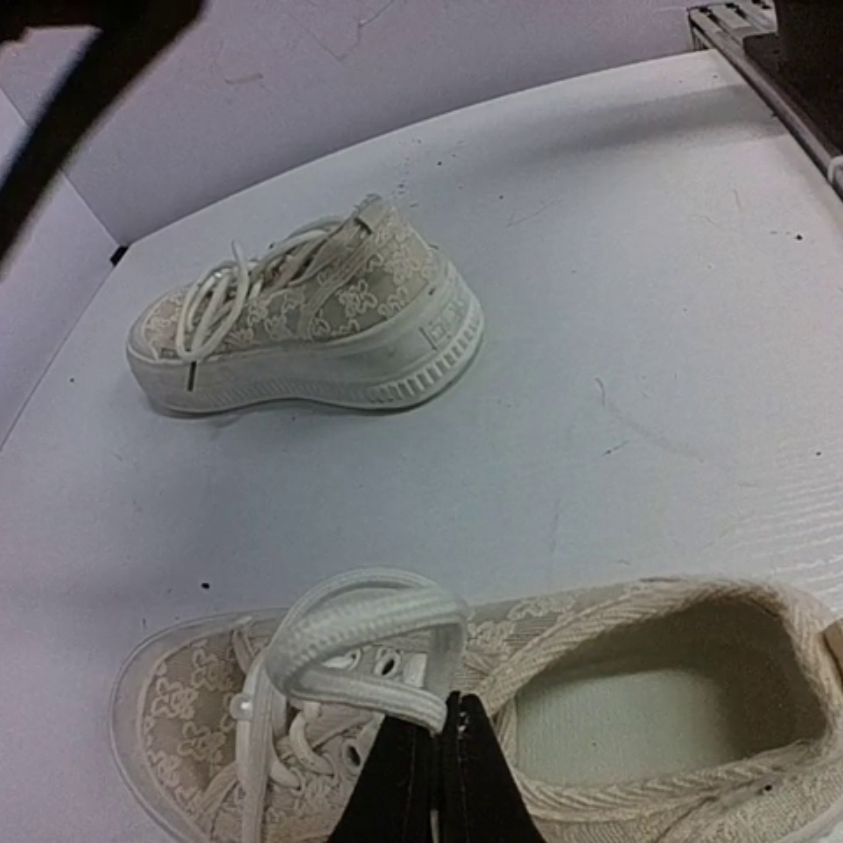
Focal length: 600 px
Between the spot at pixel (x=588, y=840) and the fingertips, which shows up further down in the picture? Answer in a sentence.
In the picture, the spot at pixel (x=588, y=840) appears further down.

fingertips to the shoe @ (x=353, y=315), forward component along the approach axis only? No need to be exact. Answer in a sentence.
Along where the gripper points, the separation between its tips and the shoe @ (x=353, y=315) is 188 millimeters.

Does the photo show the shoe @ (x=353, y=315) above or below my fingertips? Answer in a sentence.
In the photo, the shoe @ (x=353, y=315) is above the fingertips.

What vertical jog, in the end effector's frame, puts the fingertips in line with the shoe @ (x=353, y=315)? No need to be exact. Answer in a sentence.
Viewed through the wrist-mounted camera, the shoe @ (x=353, y=315) is displaced vertically from the gripper's boresight by 14 millimeters up.

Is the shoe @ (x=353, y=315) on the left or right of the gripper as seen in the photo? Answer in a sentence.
To grasp the shoe @ (x=353, y=315), the jaws have to slide left.

